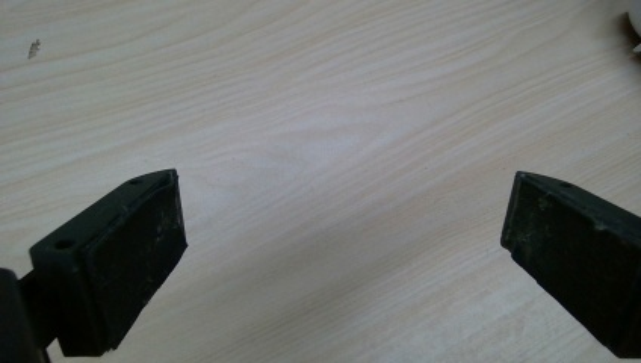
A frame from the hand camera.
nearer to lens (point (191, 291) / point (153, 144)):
point (191, 291)
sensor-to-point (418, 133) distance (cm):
22
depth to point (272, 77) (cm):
23
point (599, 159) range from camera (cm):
23
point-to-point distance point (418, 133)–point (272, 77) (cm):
11
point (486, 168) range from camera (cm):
22
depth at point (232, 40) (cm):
23
